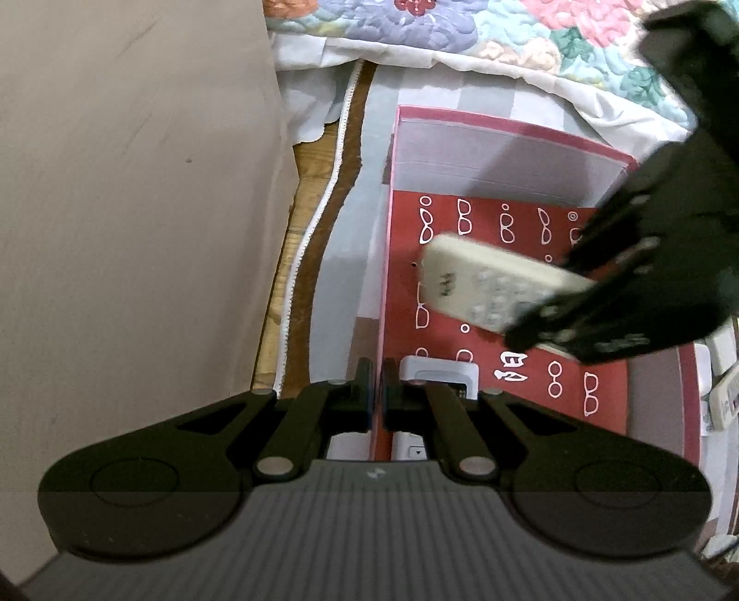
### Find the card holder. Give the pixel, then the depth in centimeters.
I can't find the card holder in this picture.

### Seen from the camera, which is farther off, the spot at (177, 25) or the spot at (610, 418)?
The spot at (610, 418).

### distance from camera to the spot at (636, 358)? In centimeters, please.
20.2 cm.

